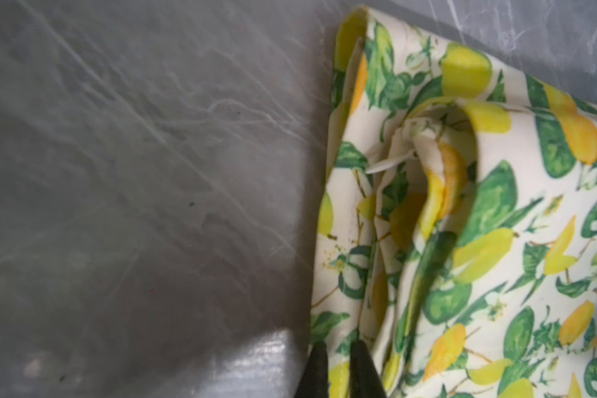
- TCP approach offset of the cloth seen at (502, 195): 1.0 cm
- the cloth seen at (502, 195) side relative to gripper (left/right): right
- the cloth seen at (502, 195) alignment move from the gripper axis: right by 4.3 cm, up by 4.8 cm
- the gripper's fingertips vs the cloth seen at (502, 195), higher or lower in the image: lower
